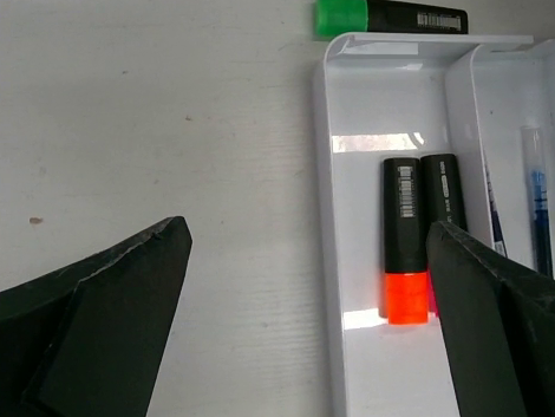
**fingers to the blue pen at (533, 138) how far**
24.1 cm.

**distance left right from fingers to the orange highlighter at (406, 279)?**
Right: 5.7 cm.

**How far to go forward till I'm level with the orange highlighter at (406, 279)?**
5.3 cm.

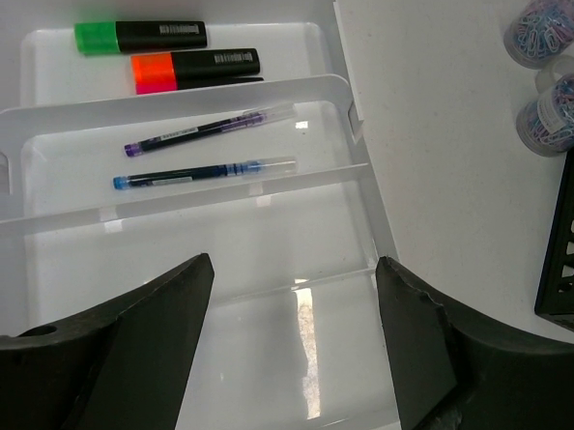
**fingers to the lid at (95, 39) how far**
28.7 cm.

